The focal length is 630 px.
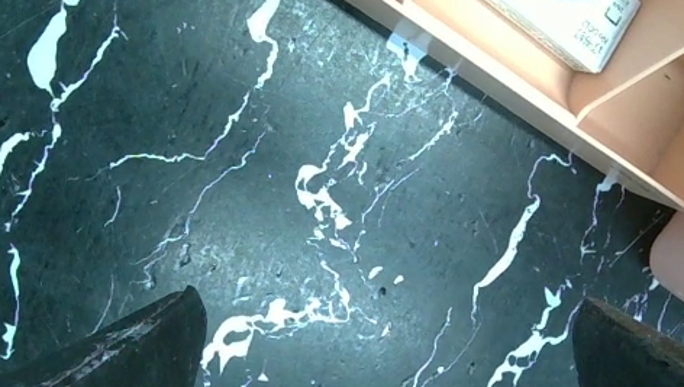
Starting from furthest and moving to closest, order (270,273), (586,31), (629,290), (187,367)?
1. (629,290)
2. (270,273)
3. (586,31)
4. (187,367)

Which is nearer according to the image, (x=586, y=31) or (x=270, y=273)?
(x=586, y=31)

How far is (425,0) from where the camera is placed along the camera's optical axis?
0.21 m

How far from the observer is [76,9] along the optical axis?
8.43 inches

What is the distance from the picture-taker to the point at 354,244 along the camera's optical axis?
260mm

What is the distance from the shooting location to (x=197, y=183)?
238 millimetres

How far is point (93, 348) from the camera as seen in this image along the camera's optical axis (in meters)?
0.11

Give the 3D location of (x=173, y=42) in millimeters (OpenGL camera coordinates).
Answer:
(-58, 52, -224)

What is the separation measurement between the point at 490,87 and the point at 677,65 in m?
0.10

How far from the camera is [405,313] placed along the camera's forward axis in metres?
0.28

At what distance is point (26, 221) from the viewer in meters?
0.23

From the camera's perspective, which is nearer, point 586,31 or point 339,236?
point 586,31

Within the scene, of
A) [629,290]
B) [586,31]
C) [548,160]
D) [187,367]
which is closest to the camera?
[187,367]

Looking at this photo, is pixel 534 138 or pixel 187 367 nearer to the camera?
pixel 187 367

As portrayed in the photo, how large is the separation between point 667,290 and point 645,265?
0.02 m

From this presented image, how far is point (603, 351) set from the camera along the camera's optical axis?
118 millimetres

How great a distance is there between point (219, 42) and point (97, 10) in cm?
4.0

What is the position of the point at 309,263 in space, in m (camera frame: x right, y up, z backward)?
(-0.013, -0.029, -0.258)

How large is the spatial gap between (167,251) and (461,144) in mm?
125

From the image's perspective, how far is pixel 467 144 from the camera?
262 millimetres

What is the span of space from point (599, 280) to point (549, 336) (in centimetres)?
3.7

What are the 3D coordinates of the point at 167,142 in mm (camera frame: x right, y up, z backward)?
(-62, 18, -232)

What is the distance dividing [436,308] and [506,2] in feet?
0.45
